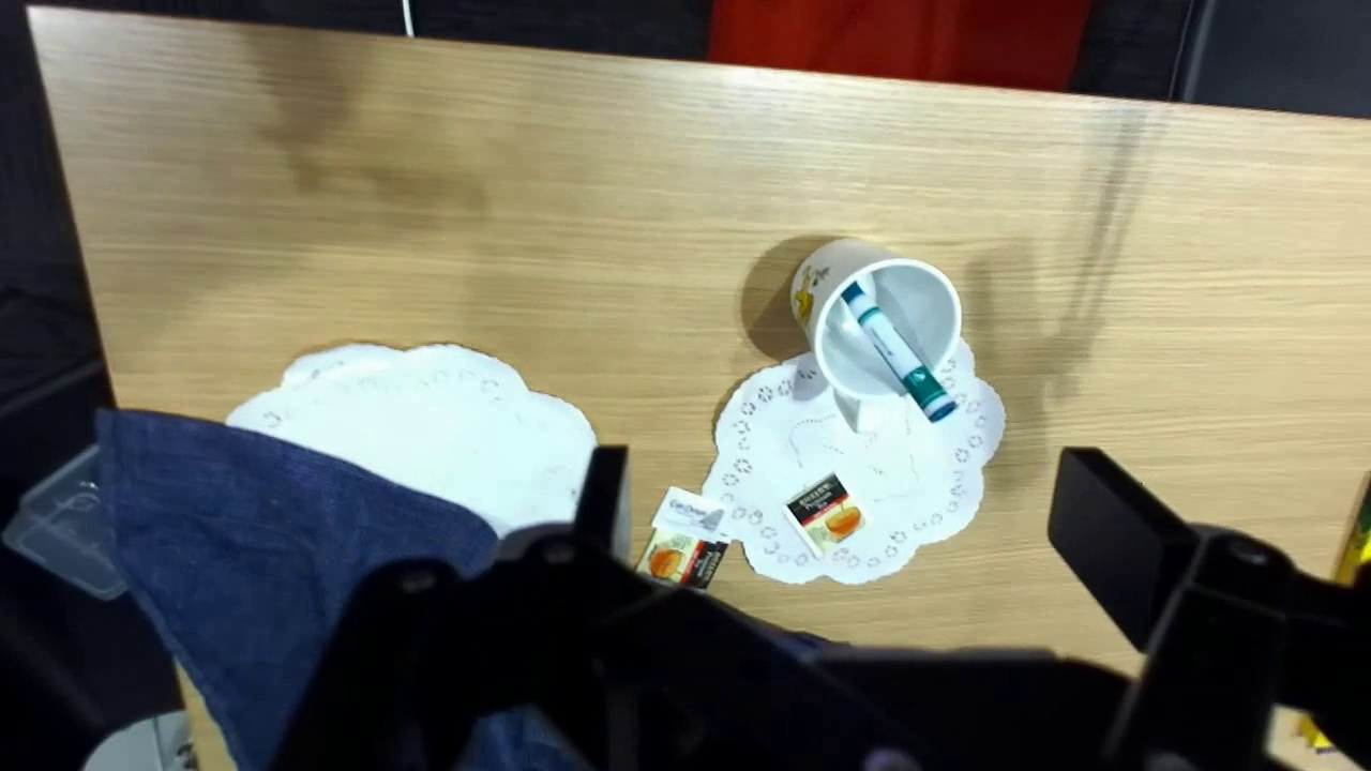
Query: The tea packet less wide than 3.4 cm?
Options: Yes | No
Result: No
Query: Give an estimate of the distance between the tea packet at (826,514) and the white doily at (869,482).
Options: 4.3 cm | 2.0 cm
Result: 4.3 cm
